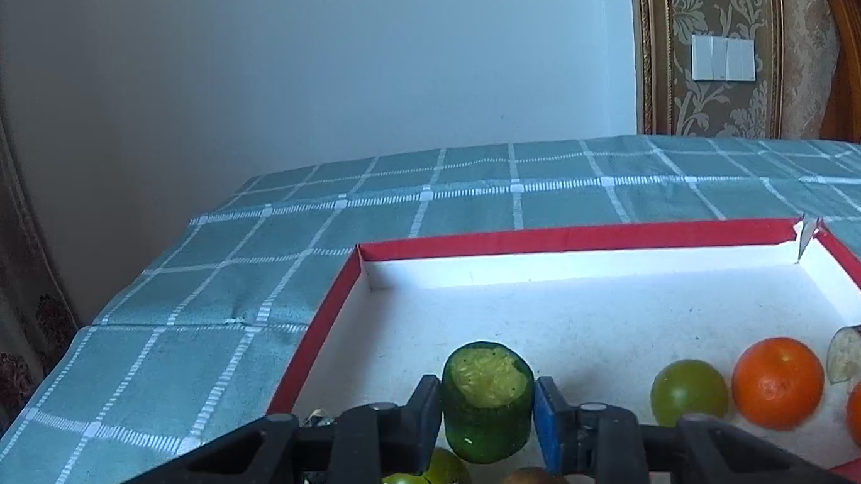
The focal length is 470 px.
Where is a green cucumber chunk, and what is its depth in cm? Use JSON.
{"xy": [488, 400], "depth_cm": 13.5}
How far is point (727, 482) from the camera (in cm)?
6.5
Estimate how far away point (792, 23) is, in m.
0.829
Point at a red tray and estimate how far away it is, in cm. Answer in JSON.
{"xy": [566, 239], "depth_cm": 29.3}
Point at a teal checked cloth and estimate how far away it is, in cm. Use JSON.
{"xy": [189, 327], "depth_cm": 29.0}
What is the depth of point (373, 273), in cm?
30.1
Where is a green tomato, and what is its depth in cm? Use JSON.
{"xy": [689, 393], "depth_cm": 17.0}
